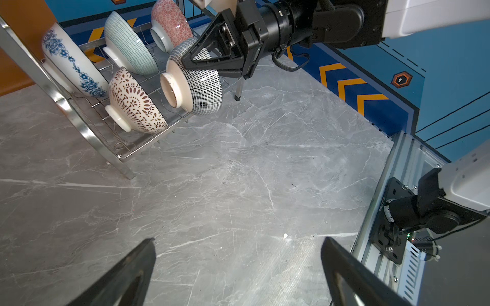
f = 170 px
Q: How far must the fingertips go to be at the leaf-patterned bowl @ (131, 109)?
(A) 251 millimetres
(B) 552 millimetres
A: (A) 251 millimetres
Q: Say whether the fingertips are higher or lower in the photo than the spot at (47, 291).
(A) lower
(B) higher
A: (B) higher
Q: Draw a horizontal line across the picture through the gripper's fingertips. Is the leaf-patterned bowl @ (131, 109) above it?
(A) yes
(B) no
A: (A) yes
